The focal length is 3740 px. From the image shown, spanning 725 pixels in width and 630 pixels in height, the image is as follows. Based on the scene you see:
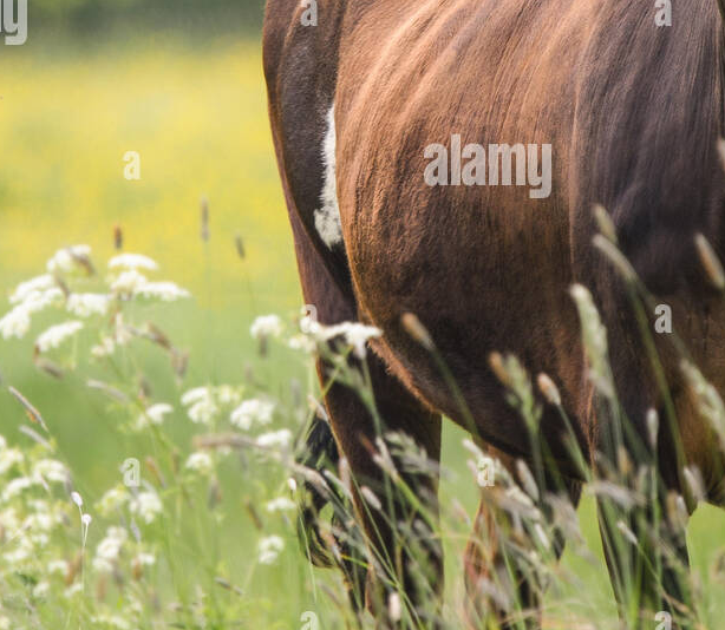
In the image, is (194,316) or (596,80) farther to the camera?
(194,316)

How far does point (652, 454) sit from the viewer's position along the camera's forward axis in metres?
7.78

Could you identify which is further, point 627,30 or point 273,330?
point 627,30

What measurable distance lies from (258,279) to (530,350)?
17854 mm

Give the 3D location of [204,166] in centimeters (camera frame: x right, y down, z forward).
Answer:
(-136, -128, 3235)

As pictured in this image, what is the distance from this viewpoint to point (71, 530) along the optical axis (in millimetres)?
8063

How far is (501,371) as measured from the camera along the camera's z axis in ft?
20.2

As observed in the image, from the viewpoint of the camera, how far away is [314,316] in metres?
12.2

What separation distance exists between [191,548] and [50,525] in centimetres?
60

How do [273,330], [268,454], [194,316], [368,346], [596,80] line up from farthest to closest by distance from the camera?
[194,316] > [368,346] > [596,80] > [273,330] > [268,454]

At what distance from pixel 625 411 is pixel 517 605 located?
1773 millimetres

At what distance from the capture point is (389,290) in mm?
10450

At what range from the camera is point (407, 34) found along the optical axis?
1120cm

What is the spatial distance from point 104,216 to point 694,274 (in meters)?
21.6

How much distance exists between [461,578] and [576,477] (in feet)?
11.2

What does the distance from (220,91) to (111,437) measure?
2176 centimetres

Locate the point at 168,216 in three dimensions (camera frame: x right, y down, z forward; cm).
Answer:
(-148, -75, 2857)

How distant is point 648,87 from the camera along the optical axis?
8.44 meters

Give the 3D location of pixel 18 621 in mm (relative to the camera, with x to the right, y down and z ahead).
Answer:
(-719, 640, 7863)

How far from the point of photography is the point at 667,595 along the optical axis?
7531mm

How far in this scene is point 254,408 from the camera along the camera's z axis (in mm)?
7327

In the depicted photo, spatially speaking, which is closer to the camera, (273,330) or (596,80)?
(273,330)

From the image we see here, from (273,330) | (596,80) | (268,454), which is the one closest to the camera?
(268,454)
